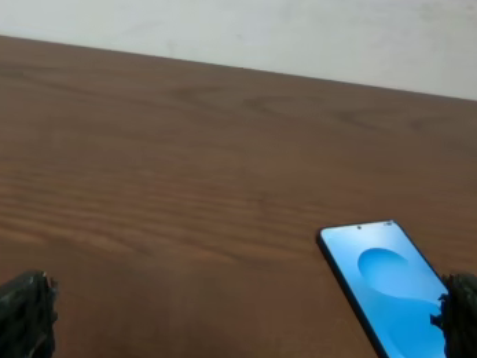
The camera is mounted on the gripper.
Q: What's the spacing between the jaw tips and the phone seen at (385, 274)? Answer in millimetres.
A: 255
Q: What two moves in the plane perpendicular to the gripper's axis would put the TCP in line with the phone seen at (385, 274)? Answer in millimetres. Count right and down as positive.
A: (100, 156)
